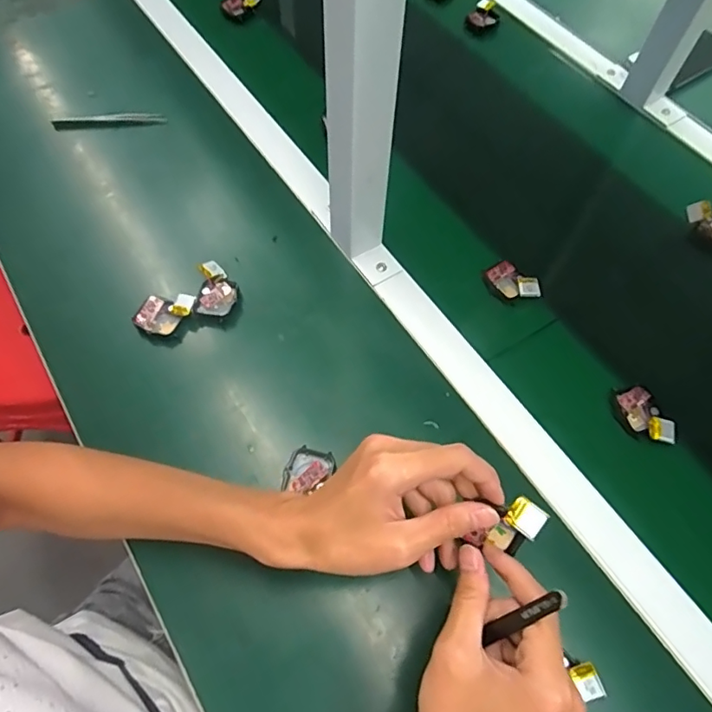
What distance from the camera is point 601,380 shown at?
475mm

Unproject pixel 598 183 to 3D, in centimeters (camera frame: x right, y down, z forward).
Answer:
(34.5, -24.5, 73.7)

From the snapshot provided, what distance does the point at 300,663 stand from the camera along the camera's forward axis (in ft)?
1.217

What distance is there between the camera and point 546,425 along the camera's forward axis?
1.521ft

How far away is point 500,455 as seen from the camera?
17.58 inches

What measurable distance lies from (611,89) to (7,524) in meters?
0.797

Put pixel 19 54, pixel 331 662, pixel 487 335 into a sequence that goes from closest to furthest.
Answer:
pixel 331 662
pixel 487 335
pixel 19 54

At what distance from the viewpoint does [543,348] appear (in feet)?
1.620

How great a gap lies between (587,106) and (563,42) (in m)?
0.096

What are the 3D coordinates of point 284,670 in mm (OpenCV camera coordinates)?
(-51, 228, 369)

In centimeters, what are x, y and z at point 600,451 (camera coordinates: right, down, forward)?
(21.5, 8.4, 45.0)

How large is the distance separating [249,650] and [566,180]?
70.8cm

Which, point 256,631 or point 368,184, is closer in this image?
point 256,631

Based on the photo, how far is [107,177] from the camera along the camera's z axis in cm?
58.1

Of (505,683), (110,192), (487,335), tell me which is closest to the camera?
(505,683)

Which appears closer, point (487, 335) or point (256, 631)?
point (256, 631)

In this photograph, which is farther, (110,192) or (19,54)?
(19,54)

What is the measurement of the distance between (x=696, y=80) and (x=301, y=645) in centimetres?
81.4

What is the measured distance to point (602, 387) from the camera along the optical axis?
47.3 cm

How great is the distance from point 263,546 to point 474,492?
140 millimetres

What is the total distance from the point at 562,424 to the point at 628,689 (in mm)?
203

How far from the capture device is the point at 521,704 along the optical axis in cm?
26.4

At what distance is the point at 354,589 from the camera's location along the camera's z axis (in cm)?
39.2
